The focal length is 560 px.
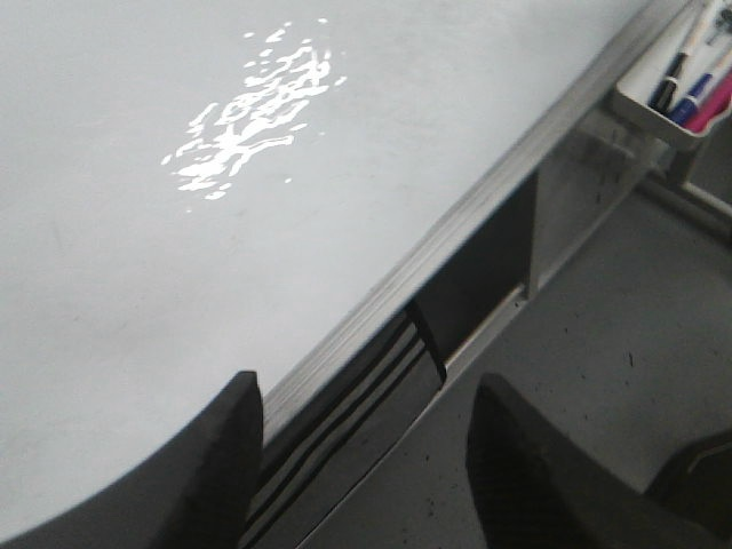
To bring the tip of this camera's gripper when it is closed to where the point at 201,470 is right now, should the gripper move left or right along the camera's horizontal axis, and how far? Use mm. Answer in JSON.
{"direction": "left", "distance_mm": 22}

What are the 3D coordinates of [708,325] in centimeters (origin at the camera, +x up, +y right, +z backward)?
(-13.7, 63.4, -105.7)

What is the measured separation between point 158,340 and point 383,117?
157 mm

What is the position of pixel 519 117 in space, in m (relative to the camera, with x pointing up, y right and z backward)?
(0.077, 0.088, -0.324)

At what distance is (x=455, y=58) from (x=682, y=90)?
11.77 inches

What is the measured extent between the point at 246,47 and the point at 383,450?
0.482 meters

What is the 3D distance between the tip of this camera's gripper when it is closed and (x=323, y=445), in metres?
0.384

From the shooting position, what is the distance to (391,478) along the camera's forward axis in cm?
105.1

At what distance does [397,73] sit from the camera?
292 mm

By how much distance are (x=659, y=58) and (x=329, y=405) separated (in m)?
0.418

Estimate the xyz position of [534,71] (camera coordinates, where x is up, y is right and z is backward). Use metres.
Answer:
(0.102, 0.095, -0.322)

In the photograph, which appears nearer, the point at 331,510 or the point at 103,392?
the point at 103,392

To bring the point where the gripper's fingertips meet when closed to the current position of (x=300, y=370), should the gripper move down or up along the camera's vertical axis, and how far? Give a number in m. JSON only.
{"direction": "down", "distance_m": 0.030}

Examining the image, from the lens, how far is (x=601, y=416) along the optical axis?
1025 millimetres

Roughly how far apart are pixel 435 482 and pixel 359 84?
911mm

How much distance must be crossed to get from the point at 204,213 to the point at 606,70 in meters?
0.248

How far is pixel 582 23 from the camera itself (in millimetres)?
329

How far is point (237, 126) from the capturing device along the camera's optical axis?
26.6 cm

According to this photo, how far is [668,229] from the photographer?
115.2cm

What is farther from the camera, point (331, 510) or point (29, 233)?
point (331, 510)

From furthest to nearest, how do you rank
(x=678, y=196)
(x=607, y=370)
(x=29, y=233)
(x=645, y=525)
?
1. (x=678, y=196)
2. (x=607, y=370)
3. (x=29, y=233)
4. (x=645, y=525)

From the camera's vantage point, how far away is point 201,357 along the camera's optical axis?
27.6cm

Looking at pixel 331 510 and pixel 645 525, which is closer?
pixel 645 525

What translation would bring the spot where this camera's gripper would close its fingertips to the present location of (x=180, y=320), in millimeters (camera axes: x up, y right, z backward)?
(0, -88, -153)

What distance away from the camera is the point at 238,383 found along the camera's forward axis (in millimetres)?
105

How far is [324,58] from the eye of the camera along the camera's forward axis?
0.908 ft

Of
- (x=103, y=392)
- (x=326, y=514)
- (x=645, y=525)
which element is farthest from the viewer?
(x=326, y=514)
